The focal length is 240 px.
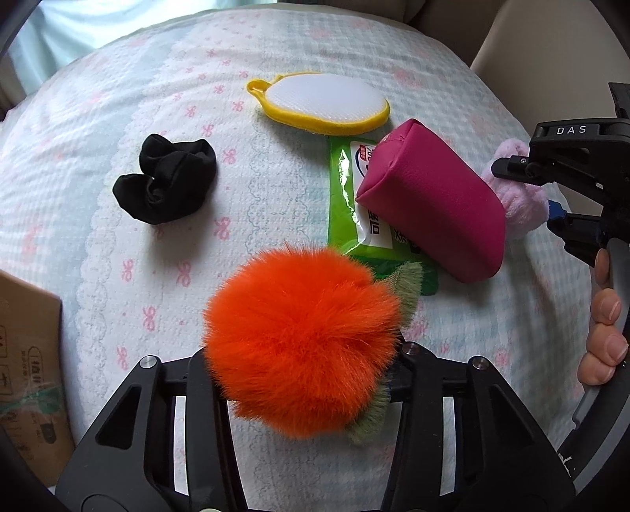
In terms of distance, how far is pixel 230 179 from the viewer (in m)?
0.16

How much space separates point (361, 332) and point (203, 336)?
0.331ft

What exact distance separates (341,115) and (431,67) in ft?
0.86

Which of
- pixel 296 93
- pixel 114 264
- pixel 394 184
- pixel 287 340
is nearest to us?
pixel 287 340

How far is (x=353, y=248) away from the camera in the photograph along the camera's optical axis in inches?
5.33

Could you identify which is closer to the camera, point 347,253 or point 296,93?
point 347,253

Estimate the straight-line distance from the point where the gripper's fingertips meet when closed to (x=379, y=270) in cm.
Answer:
4.2

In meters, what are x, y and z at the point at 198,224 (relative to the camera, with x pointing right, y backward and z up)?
(-0.078, -0.149, 0.011)

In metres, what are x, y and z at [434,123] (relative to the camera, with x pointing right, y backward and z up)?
(0.125, -0.213, 0.123)

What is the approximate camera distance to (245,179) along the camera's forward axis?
0.540ft

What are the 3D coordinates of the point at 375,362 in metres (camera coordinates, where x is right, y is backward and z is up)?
(0.018, -0.067, -0.037)

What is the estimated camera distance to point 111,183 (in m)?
0.15

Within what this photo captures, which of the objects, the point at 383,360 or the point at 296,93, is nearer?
the point at 383,360

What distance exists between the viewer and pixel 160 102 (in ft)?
0.62

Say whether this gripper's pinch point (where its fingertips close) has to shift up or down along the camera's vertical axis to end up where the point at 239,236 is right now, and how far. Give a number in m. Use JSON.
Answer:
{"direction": "up", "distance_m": 0.038}

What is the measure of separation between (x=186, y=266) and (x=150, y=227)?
4.5cm

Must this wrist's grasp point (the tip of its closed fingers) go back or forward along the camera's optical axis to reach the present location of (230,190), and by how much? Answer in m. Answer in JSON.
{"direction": "forward", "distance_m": 0.030}

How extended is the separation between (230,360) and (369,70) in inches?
12.40

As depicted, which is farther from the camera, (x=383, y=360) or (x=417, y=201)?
(x=417, y=201)

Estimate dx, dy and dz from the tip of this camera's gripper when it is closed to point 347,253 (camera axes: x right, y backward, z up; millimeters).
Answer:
(18, -5, 28)

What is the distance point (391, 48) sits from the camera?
0.28 m

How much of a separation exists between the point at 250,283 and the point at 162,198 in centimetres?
8.7

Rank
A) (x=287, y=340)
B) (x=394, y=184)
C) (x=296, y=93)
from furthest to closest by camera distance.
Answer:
(x=296, y=93) → (x=394, y=184) → (x=287, y=340)

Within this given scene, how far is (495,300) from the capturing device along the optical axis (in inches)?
5.78

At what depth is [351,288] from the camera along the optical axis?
0.08 metres

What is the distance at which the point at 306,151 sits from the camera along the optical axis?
0.586 feet
